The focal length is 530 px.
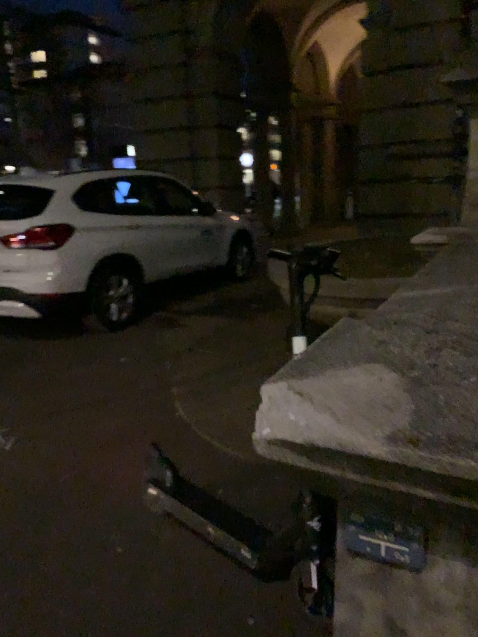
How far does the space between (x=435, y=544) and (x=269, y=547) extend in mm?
1237

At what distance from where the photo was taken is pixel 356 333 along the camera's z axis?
40.2 inches

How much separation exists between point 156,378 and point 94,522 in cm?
166

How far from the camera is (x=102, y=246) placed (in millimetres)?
4984

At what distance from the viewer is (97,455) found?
108 inches

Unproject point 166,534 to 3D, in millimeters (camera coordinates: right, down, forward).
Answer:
(-281, 883, 2109)

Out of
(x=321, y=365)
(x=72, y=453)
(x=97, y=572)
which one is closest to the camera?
(x=321, y=365)

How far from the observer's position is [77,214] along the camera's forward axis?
192 inches

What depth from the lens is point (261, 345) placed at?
4.38 meters

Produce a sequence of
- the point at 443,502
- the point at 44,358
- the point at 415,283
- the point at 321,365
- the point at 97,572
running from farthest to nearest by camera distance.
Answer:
1. the point at 44,358
2. the point at 97,572
3. the point at 415,283
4. the point at 321,365
5. the point at 443,502

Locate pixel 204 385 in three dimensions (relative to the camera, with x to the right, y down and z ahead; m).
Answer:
(-0.23, 0.51, 3.63)

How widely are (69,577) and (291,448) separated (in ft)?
5.27

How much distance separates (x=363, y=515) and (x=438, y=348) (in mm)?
323

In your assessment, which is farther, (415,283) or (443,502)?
(415,283)

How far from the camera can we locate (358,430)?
0.66 meters

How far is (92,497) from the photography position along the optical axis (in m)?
2.38

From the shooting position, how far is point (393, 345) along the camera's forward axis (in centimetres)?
92

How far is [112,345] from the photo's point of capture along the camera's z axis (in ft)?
15.0

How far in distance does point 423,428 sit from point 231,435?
2.36 m

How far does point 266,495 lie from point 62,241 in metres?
3.12

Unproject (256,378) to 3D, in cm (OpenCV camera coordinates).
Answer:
(13, 46, 369)

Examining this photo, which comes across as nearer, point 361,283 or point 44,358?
point 361,283
